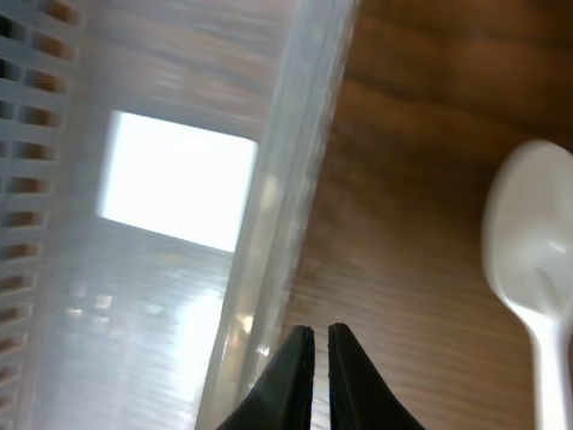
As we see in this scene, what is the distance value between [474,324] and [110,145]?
16.5cm

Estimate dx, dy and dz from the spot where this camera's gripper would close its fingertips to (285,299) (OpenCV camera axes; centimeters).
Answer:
(-0.7, 0.0, 6.4)

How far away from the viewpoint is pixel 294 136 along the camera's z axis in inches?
6.01

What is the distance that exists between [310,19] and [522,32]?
0.253ft

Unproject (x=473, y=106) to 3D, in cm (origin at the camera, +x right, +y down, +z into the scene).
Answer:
(6.9, -4.0, 13.7)

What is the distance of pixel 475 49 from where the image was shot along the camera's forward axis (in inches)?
5.34

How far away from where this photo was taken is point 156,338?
6.76 inches

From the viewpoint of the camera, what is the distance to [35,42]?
14.4 centimetres

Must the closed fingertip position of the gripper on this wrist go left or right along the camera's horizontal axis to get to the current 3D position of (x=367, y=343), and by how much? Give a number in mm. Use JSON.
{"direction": "right", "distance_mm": 26}

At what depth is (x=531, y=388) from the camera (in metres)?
0.139

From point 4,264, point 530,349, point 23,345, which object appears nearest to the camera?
point 530,349

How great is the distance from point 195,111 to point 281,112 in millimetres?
36

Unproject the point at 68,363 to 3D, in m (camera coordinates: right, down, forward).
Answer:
(-0.099, 0.068, 0.183)

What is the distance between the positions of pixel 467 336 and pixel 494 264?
0.102ft

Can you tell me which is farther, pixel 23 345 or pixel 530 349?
pixel 23 345

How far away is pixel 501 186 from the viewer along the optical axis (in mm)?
129

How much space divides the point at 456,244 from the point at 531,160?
0.128ft

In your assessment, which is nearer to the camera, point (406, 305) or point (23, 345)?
point (406, 305)

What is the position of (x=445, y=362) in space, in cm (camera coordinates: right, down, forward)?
(6.2, 5.7, 14.6)

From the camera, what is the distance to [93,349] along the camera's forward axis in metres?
0.180

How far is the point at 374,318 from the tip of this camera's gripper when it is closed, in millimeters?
63

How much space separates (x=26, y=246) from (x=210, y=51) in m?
0.110

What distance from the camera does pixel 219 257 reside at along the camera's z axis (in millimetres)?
163

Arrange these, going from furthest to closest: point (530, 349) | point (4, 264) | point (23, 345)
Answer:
point (23, 345) → point (4, 264) → point (530, 349)

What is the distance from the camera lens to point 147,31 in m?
0.162

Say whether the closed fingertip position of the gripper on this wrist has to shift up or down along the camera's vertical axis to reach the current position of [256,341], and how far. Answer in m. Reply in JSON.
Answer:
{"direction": "down", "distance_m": 0.018}

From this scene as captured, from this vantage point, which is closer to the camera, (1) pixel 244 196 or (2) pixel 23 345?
(1) pixel 244 196
